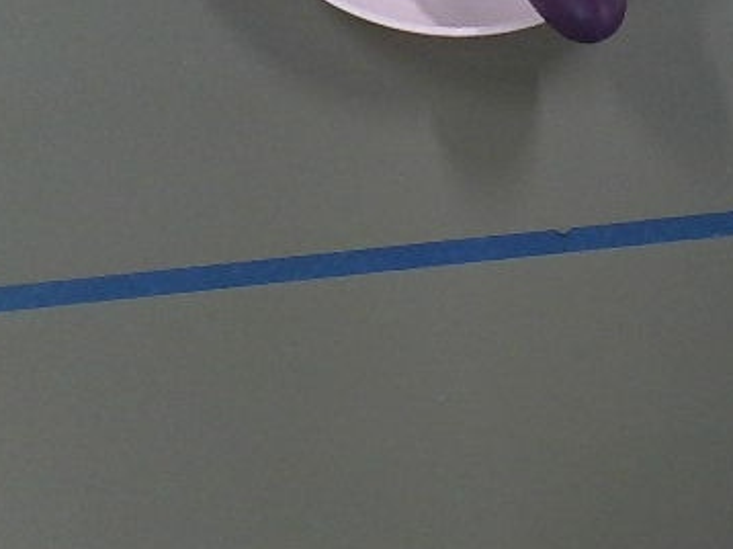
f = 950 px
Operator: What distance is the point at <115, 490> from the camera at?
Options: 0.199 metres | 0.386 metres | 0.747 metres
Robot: 0.386 metres
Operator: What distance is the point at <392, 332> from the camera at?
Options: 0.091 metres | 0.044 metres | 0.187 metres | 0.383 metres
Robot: 0.383 metres
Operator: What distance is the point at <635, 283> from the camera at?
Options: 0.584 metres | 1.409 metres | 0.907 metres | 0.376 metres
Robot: 0.376 metres
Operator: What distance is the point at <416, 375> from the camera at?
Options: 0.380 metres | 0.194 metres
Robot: 0.380 metres
